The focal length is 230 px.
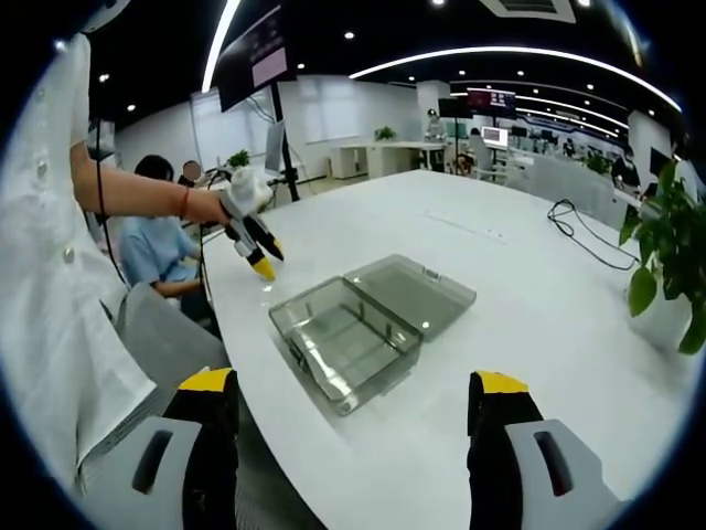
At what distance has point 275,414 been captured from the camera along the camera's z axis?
20.8 cm

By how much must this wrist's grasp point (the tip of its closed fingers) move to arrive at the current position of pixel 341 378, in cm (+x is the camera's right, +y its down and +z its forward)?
(-1.8, 6.0, 11.8)

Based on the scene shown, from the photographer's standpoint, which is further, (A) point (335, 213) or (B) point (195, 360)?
(A) point (335, 213)

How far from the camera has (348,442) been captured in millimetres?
179

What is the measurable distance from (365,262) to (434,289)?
162mm

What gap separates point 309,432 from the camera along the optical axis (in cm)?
19.0

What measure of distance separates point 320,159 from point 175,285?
15.993ft

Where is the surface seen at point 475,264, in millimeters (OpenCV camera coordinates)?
(231, -11, 399)

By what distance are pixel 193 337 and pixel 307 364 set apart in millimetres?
171

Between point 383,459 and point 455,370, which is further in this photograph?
point 455,370

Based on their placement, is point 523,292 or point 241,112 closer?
point 523,292

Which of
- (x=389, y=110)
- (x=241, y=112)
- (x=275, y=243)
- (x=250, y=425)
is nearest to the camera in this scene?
(x=250, y=425)

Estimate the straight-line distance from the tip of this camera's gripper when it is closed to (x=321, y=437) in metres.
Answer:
0.123

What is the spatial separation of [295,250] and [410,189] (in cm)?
57.6

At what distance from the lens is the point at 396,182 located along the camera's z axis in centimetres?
99.6

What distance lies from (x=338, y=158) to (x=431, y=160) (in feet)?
6.498

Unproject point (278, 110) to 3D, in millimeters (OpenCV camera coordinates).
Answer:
(-336, -713, 830)

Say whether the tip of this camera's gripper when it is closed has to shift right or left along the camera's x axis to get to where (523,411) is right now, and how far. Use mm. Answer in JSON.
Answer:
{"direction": "right", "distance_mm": 86}

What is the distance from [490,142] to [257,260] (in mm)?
2824

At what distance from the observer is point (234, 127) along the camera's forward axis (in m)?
3.801

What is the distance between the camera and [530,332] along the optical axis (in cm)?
24.7

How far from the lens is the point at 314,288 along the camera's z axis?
0.320 m

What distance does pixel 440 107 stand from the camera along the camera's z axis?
2920 millimetres

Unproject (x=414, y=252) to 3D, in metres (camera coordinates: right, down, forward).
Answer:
(0.122, -0.036, 0.460)

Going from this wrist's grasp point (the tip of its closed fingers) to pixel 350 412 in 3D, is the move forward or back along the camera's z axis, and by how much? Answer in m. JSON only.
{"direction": "forward", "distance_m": 0.082}

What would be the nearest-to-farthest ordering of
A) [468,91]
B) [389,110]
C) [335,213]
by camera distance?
[335,213] < [468,91] < [389,110]

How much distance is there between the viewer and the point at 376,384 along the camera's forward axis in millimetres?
207
